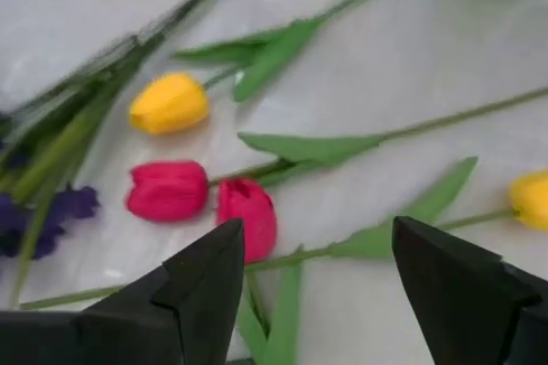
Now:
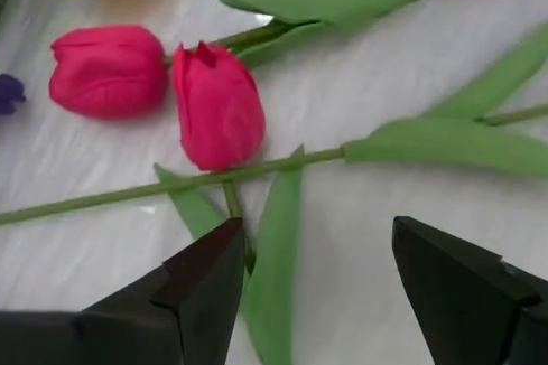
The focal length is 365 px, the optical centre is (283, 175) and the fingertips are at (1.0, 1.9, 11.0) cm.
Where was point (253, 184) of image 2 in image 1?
[267, 273]
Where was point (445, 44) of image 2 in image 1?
[396, 174]
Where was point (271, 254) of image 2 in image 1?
[281, 323]
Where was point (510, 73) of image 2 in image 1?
[438, 198]
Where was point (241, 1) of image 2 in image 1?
[262, 147]
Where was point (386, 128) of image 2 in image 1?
[358, 233]
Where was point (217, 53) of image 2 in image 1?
[249, 186]
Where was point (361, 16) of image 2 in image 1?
[341, 156]
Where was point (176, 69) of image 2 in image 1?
[221, 195]
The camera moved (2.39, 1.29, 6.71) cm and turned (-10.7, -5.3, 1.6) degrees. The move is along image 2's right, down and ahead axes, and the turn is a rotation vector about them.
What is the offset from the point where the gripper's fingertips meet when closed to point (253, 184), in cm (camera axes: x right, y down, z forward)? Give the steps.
In image 1: (267, 273)
Lens distortion: small
Corrected for the turn = (267, 273) rotated by (10.7, 5.3, -1.6) degrees = (303, 203)
Parallax in x = 303 - 253 = 50 px
Pixels from centre = 303 - 283 = 20 px
Depth = (focal length · move right - pixels from centre · move ahead) / parallax = (365 · 2.39 - 20 · 6.71) / 50 = (872.35 - 134.2) / 50 = 738.15 / 50 = 14.8 cm
Right of the camera = (x - centre x) · depth / focal length = (253 - 283) · 14.8 / 365 = -1.2 cm
Down from the camera = (y - centre y) · depth / focal length = (184 - 175) · 14.8 / 365 = 0.4 cm
Offset = (right, down, depth) - fingertips = (-1.2, 0.4, 14.8) - (1.0, 1.9, 11.0) = (-2.2, -1.5, 3.8) cm
If I closed now, would that point be between the fingertips? no
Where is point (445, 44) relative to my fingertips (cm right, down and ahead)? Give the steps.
In image 1: (396, 174)
Lens distortion: small
Corrected for the turn = (396, 174) rotated by (10.7, 5.3, -1.6) degrees = (436, 100)
Parallax in y = 100 - 44 = 56 px
Pixels from centre = 100 - 175 = -75 px
Depth = (focal length · move down - pixels from centre · move ahead) / parallax = (365 · 1.29 - (-75) · 6.71) / 56 = (470.85 - (-503.25)) / 56 = 974.1 / 56 = 17.4 cm
Right of the camera = (x - centre x) · depth / focal length = (445 - 283) · 17.4 / 365 = 7.7 cm
Down from the camera = (y - centre y) · depth / focal length = (44 - 175) · 17.4 / 365 = -6.2 cm
Offset = (right, down, depth) - fingertips = (7.7, -6.2, 17.4) - (1.0, 1.9, 11.0) = (6.7, -8.1, 6.4) cm
If I closed now, would that point be between the fingertips? no
